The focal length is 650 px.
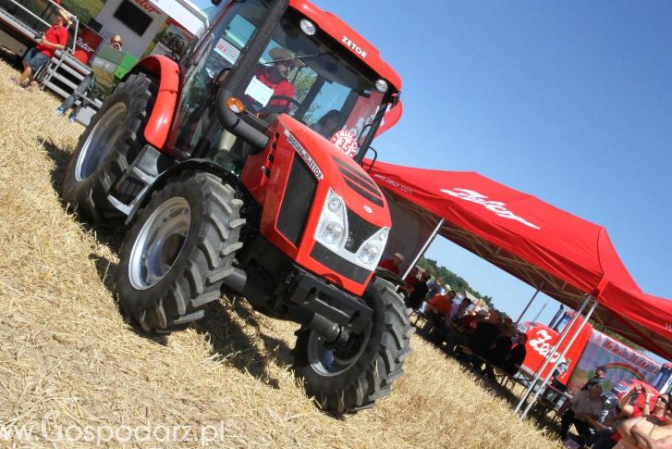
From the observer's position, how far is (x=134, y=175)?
484 cm

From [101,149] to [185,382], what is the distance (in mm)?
3055

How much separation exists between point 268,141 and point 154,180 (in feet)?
3.06

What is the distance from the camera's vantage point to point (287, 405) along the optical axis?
14.3 ft

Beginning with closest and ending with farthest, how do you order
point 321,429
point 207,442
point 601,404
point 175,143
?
point 207,442 < point 321,429 < point 175,143 < point 601,404

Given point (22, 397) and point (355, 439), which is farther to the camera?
point (355, 439)

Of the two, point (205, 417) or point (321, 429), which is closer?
point (205, 417)

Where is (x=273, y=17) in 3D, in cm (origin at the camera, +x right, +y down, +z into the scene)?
(-41, -134, 421)

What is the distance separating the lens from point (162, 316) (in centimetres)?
385

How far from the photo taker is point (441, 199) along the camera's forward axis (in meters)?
11.7

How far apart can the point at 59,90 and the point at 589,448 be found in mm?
11428

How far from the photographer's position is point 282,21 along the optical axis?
4585 mm

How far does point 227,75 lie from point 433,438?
11.5 feet

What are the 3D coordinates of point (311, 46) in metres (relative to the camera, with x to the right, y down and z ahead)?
(-0.17, -1.29, 4.72)

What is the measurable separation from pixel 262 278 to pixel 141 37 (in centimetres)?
1689

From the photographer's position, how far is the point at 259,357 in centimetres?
491

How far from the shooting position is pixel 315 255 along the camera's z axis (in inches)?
157

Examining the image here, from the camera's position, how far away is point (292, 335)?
6106 millimetres

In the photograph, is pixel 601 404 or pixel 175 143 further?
pixel 601 404

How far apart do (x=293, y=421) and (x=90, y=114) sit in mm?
7972

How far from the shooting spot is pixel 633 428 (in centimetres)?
598

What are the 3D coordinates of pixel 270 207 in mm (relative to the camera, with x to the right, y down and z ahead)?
(-423, -107, 4184)

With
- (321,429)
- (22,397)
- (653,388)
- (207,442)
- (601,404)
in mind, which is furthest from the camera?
(653,388)
